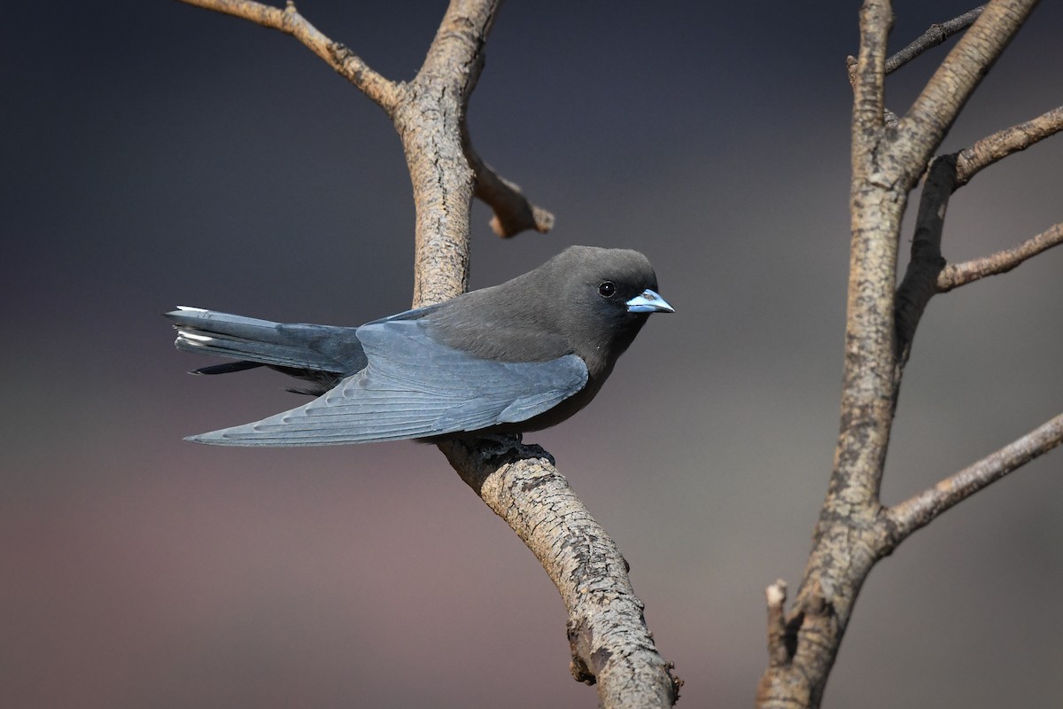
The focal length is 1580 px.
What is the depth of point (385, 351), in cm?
37.3
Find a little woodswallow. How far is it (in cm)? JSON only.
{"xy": [442, 357], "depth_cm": 37.4}
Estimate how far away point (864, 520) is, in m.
0.259
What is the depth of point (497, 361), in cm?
37.5
